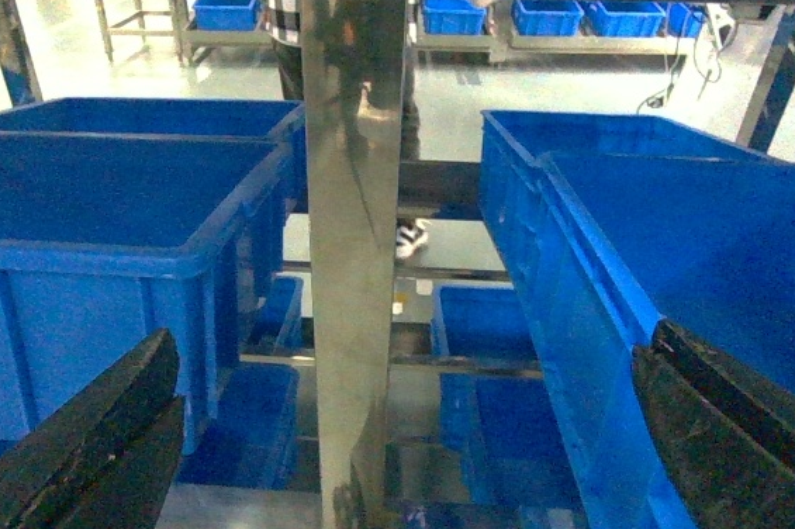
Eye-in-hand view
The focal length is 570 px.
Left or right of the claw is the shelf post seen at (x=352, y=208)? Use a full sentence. With respect to the fingers, the shelf post seen at (x=352, y=208) is located on the left.
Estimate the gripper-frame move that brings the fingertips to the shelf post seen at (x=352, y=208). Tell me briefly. Go 0.013 m left, 0.050 m down and 0.127 m forward.
